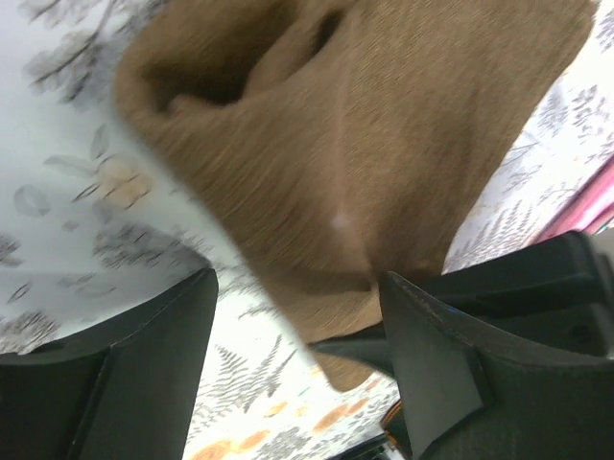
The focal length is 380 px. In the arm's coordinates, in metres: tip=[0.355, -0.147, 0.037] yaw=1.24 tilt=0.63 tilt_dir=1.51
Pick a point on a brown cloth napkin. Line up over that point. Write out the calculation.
Brown cloth napkin: pixel (378, 109)
Where the gripper would land: (295, 278)
Error right in the image ≈ 0.049 m
Error up in the image ≈ 0.053 m
Image right, in the arm's axes = (cos(yaw), sin(yaw)) = (cos(1.24), sin(1.24)) = (0.325, 0.946)
Image up, in the arm's axes = (-sin(yaw), cos(yaw)) = (-0.946, 0.325)
Move = error right × image right + error up × image up = 0.049 × (0.325, 0.946) + 0.053 × (-0.946, 0.325) = (-0.034, 0.064) m
New position = tip + move = (0.355, -0.147) + (-0.034, 0.064) = (0.321, -0.083) m
Distance to move = √((-0.034)² + 0.064²) = 0.072 m
Lined up before moving (within 0.02 m)? 0.072 ≥ 0.02, so no
